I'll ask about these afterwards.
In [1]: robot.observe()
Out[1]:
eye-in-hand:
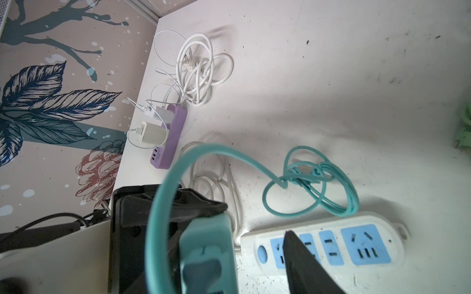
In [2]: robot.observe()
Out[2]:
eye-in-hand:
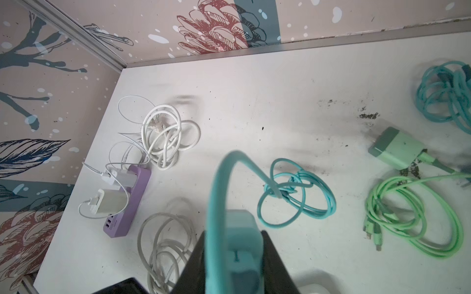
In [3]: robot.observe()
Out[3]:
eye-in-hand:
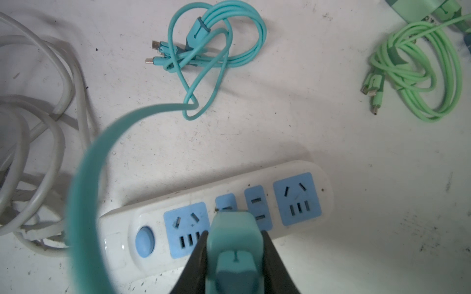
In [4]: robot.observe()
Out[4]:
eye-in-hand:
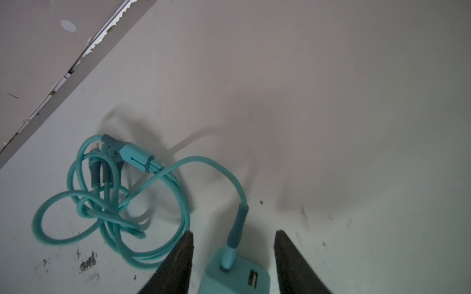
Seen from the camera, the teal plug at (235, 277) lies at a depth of 9.9 cm.
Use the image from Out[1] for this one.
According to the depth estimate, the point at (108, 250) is 13.3 cm from the camera.
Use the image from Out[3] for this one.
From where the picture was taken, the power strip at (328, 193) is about 13.7 cm away.
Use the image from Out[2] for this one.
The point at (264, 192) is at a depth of 30.3 cm.
